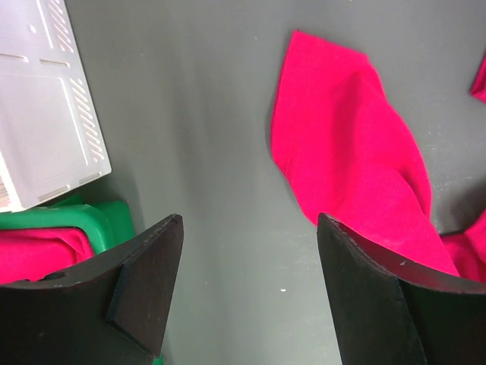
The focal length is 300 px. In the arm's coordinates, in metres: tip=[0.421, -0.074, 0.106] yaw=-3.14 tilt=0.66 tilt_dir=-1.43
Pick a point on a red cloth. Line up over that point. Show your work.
Red cloth: at (33, 254)
Spot straight below the gripper: (261, 183)
Offset right in the picture: about -0.143 m
Offset up in the picture: about -0.035 m
Picture right, in the arm's axes = (cos(yaw), sin(yaw)) = (cos(-3.14), sin(-3.14)) = (-1.000, -0.002)
Picture up, in the arm's axes = (-sin(yaw), cos(yaw)) = (0.002, -1.000)
Move = offset right * picture right + offset up * picture up = -0.143 * (-1.000, -0.002) + (-0.035) * (0.002, -1.000) = (0.143, 0.035) m
Goal = tip + move = (0.421, -0.074) + (0.143, 0.035) = (0.564, -0.039) m
Length of the move = sqrt(0.143^2 + 0.035^2) = 0.147 m
Lined up already (within 0.02 m)? 0.147 >= 0.02, so no
